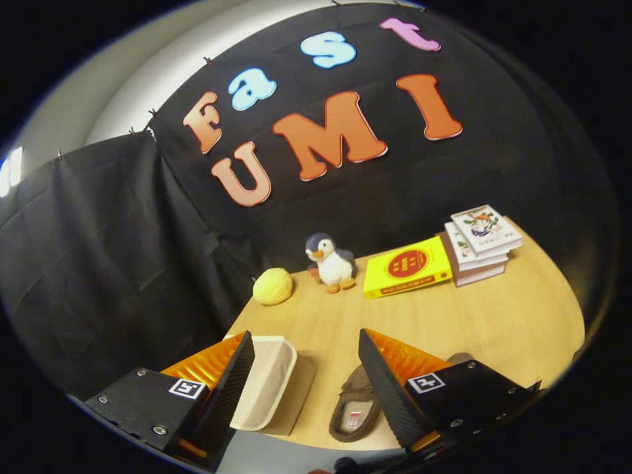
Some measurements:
closest to cam between the yellow ball @ <272, 286> and the yellow flat box @ <407, 266>?
1: the yellow flat box
2: the yellow ball
Answer: 1
need width of the yellow ball @ <272, 286>
1: 157 mm
2: 438 mm
3: 262 mm
4: 732 mm
Answer: 1
Depth check: which is nearer the camera, the penguin plush @ <330, 262> or the table @ <467, 322>?
1: the table
2: the penguin plush
Answer: 1
Calculate the distance from the yellow flat box @ <407, 266> to the shallow beige storage box @ <269, 381>.
1: 516 mm
2: 362 mm
Answer: 1
how far away is the shallow beige storage box @ <269, 381> from the camera in this shot
1: 195 mm
2: 524 mm
3: 320 mm
Answer: 3
